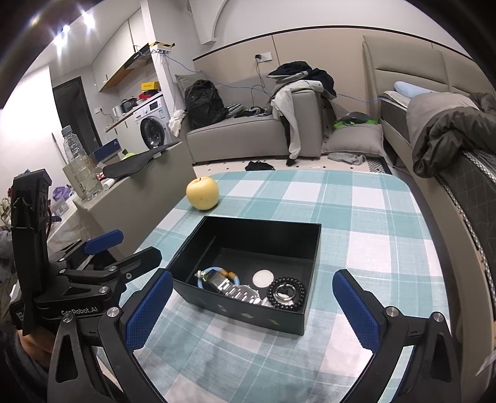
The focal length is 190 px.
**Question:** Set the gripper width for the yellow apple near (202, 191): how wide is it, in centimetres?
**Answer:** 7.3

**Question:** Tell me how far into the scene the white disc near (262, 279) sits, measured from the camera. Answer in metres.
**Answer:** 0.256

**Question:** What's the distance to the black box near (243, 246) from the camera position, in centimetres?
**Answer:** 29.6

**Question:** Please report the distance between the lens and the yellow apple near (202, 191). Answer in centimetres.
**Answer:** 39.4

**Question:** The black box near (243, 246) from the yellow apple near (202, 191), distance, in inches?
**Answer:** 6.6

